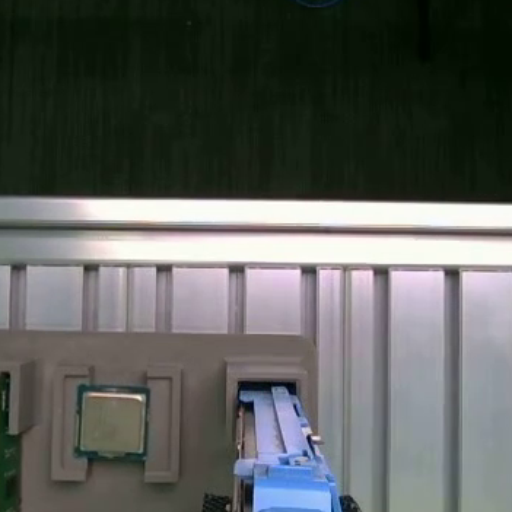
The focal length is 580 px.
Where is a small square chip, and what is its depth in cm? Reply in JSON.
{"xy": [111, 425], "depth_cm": 29.1}
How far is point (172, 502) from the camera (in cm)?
30.2
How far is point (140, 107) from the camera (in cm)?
113.2
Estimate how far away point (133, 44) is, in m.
1.137
